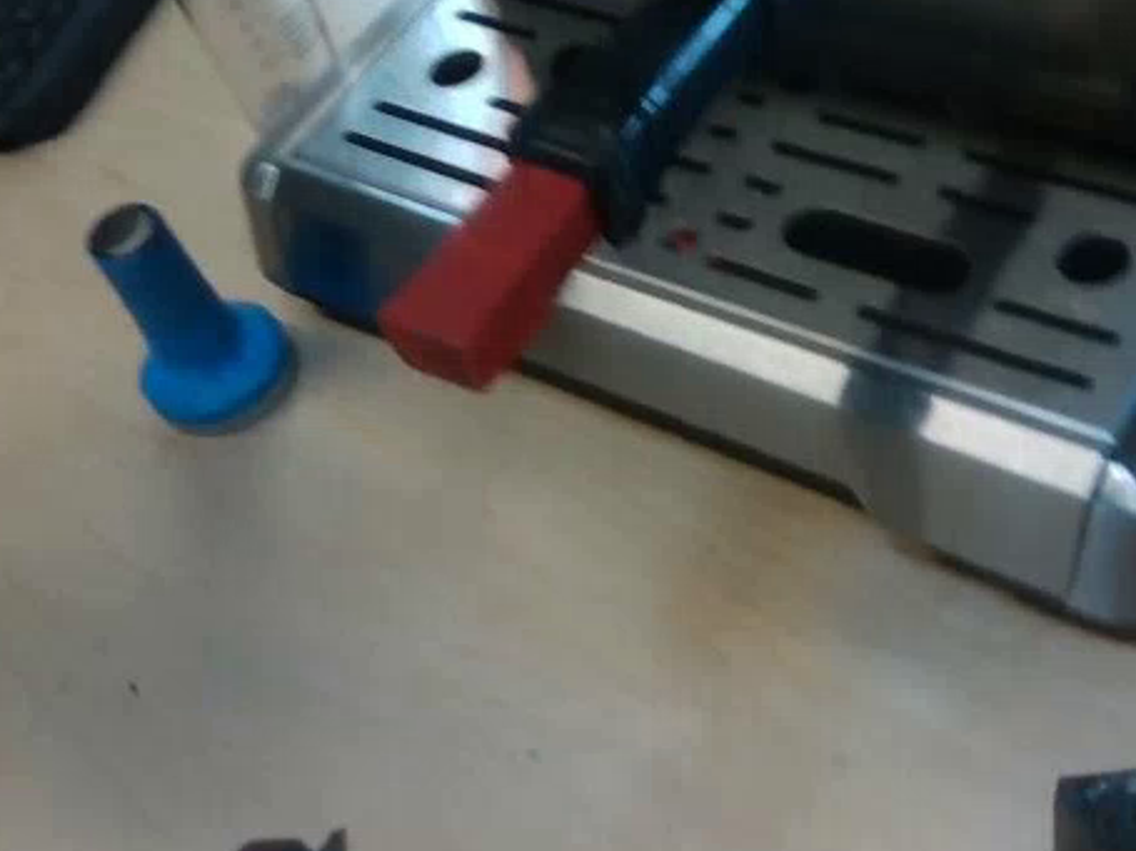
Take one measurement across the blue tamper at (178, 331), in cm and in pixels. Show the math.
Physical size ≈ 7.5 cm
Endpoints: (87, 248), (266, 411)
Size in pixels = sqrt((266 - 87)^2 + (411 - 248)^2) = 242 px
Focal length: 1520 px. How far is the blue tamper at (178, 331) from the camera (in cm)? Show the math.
Distance = focal length * physical size / size in pixels = 1520 * 7.5 / 242 = 47.1 cm
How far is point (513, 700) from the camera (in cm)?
43.5
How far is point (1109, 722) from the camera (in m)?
0.397
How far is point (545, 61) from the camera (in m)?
0.497
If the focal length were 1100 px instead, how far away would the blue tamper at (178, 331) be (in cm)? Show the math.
Distance = focal length * physical size / size in pixels = 1100 * 7.5 / 242 = 34.1 cm
